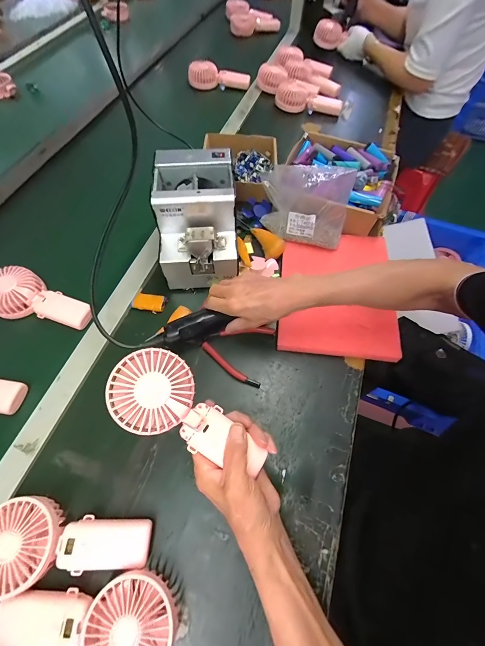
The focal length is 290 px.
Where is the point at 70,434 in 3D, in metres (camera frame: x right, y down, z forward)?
(-0.236, 0.153, 0.392)

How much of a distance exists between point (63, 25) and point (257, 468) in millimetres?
1559

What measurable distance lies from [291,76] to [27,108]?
76.3cm

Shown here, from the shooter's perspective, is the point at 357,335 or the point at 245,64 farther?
the point at 245,64

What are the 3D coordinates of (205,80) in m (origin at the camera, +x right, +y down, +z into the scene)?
(-0.105, -0.689, 0.810)

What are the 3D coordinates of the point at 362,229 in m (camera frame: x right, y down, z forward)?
(0.230, -0.179, 0.549)

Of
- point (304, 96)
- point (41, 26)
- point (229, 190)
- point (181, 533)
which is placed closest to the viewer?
point (181, 533)

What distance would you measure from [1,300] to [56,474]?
0.949 feet

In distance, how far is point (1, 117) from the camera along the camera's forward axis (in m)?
0.801

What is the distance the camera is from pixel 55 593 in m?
0.304

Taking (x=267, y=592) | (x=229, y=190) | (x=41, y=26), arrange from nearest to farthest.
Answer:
(x=267, y=592) → (x=229, y=190) → (x=41, y=26)

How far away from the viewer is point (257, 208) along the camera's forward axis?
1.876ft

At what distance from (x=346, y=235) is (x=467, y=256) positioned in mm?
511

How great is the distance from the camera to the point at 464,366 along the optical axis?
0.566m

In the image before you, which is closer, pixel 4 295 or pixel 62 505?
pixel 62 505

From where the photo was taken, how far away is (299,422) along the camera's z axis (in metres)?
0.414

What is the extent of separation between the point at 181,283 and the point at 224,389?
19.7 centimetres

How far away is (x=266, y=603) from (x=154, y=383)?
0.752 ft

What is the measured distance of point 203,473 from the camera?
0.298m

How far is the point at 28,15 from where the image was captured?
100.9cm

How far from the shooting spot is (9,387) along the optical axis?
41.6 centimetres

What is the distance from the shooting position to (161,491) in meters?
0.367

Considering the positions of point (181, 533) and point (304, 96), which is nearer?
point (181, 533)
